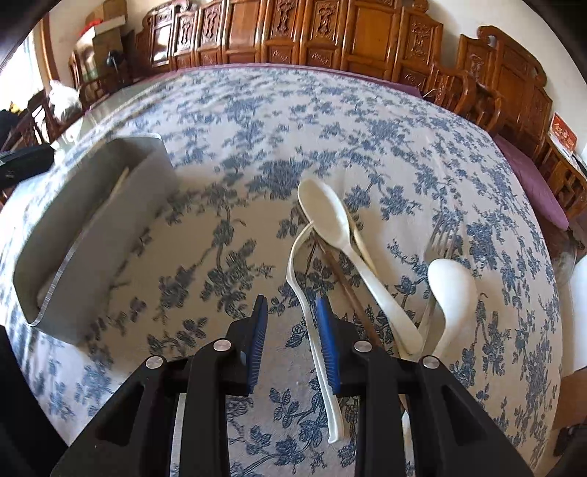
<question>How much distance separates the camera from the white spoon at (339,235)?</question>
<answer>roughly 17.4 cm</answer>
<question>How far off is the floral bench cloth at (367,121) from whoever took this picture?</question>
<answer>roughly 29.7 cm</answer>
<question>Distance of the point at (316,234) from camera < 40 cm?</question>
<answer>yes</answer>
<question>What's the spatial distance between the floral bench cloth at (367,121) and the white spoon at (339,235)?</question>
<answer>roughly 23.6 cm</answer>
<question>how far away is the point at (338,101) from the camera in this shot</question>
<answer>roughly 33.6 cm</answer>
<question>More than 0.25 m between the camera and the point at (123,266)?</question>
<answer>no</answer>
